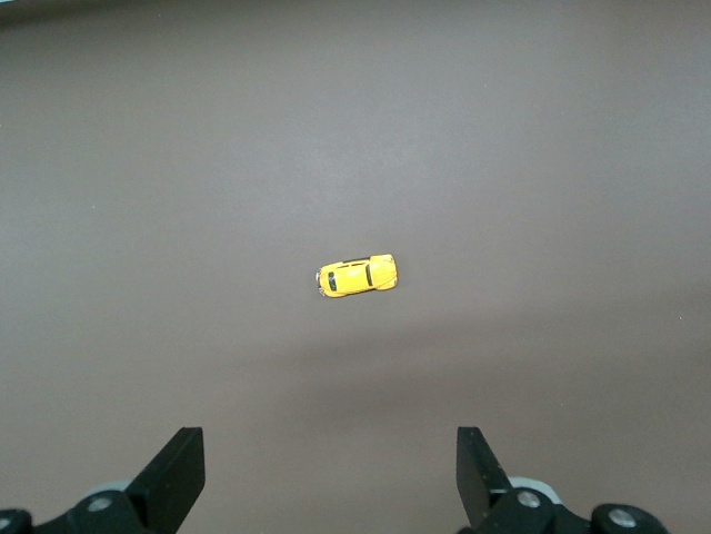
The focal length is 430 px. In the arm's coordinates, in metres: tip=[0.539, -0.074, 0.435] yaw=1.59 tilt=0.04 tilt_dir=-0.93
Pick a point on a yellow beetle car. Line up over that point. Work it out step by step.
Yellow beetle car: at (373, 273)
Going straight down, the gripper lands at: (362, 282)
Offset right in the image ≈ 0.015 m
Offset up in the image ≈ 0.013 m
Image right, in the arm's axes = (cos(yaw), sin(yaw)) = (cos(1.59), sin(1.59)) = (-0.019, 1.000)
Image up, in the arm's axes = (-sin(yaw), cos(yaw)) = (-1.000, -0.019)
Move = offset right * image right + offset up * image up = 0.015 * (-0.019, 1.000) + 0.013 * (-1.000, -0.019) = (-0.013, 0.015) m
Goal = tip + move = (0.539, -0.074) + (-0.013, 0.015) = (0.526, -0.059) m
Length of the move = sqrt((-0.013)^2 + 0.015^2) = 0.01985 m
Lined up already (within 0.02 m)? 0.01985 < 0.02, so yes
